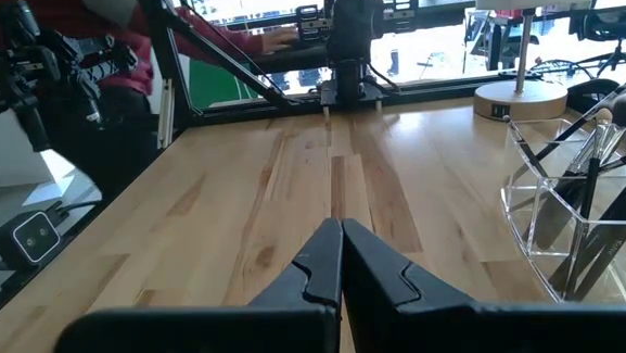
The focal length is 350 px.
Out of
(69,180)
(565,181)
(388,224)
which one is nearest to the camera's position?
(565,181)

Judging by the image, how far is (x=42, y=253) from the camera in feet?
1.252

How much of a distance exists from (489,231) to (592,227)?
0.389ft

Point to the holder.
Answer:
(565, 210)

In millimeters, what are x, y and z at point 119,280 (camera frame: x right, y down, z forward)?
(-191, 103, 347)

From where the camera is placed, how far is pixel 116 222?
44.6cm

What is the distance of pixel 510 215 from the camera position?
360 millimetres

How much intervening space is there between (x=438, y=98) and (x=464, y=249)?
462 mm

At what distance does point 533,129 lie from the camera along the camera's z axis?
1.733 ft

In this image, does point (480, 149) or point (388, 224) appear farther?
point (480, 149)

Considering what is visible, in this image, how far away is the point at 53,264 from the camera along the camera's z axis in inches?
15.09

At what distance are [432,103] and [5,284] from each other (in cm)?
69.4

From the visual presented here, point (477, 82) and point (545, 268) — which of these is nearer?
point (545, 268)

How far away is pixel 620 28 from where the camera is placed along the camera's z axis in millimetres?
2946

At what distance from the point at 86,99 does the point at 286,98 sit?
416mm

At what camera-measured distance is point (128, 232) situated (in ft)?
1.385

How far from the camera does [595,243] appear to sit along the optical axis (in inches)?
9.33

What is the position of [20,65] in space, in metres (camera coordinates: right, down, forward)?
(-0.520, -0.196, 0.615)
